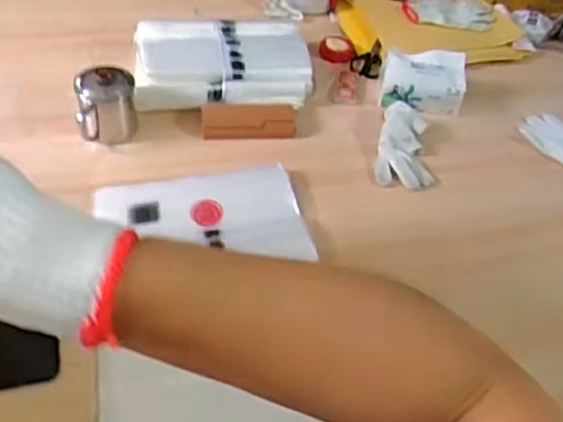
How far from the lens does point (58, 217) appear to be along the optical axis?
0.736 feet

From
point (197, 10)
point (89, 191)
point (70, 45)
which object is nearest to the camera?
point (89, 191)

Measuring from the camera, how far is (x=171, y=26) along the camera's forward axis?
3.489 feet

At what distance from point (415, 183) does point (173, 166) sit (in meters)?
0.39

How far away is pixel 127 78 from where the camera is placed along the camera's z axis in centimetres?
91.1

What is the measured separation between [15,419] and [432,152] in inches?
27.92

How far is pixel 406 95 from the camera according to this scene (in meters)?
1.02

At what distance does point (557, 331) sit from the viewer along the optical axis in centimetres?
101.7

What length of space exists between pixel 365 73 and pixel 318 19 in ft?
0.59

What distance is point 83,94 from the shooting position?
2.943ft

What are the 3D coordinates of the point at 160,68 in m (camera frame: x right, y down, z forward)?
(-0.203, -0.239, 1.002)

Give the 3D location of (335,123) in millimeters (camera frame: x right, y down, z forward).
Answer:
(92, -149, 1018)

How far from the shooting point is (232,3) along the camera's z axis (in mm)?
1247

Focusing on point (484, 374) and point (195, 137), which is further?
point (195, 137)

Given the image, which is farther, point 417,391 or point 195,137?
point 195,137

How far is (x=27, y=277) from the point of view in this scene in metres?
0.21

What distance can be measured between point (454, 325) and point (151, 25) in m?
0.91

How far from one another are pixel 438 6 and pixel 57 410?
1041 millimetres

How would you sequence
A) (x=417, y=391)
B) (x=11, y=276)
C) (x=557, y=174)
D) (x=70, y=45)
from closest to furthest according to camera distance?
(x=11, y=276), (x=417, y=391), (x=557, y=174), (x=70, y=45)

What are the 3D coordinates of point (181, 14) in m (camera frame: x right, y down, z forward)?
(-0.204, -0.400, 1.215)

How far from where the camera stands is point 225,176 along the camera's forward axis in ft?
2.92

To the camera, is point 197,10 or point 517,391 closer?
point 517,391

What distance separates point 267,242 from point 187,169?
223 millimetres
